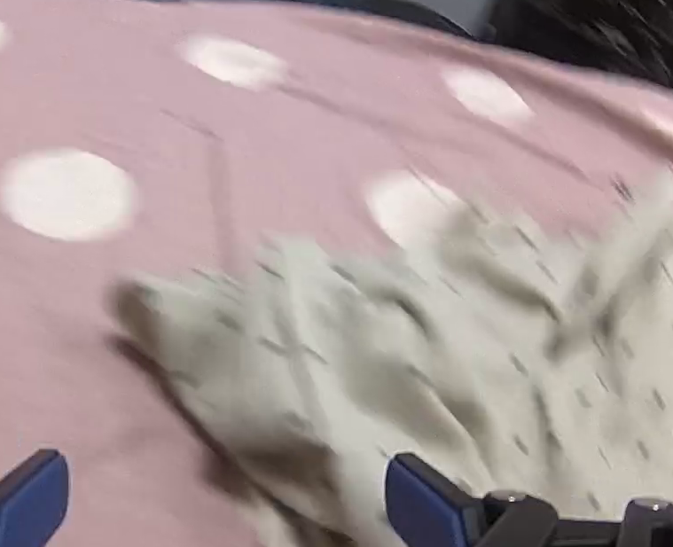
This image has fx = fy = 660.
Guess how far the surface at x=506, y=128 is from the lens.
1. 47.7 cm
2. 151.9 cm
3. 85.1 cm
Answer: 1.
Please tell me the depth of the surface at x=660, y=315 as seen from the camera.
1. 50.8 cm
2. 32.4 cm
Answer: 2.
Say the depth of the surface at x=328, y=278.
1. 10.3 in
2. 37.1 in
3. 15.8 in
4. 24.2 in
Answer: 1.
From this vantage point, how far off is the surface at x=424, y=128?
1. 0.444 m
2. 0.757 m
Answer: 1.
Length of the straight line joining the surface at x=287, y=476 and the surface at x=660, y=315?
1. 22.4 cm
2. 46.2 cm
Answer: 1.
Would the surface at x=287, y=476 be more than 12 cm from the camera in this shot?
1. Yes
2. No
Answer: 1.
